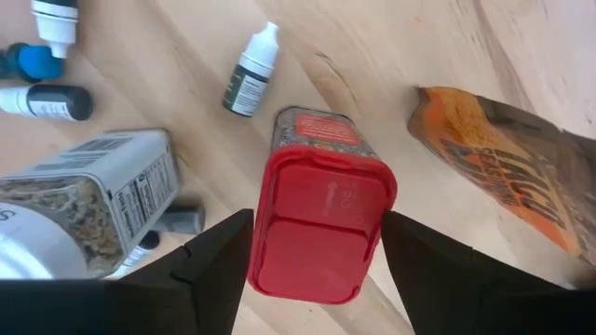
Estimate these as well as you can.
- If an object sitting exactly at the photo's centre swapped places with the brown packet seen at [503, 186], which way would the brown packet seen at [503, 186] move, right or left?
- left
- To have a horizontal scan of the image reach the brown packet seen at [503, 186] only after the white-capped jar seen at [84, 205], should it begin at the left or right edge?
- left
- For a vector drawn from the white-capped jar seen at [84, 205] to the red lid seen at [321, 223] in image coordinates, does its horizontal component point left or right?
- right
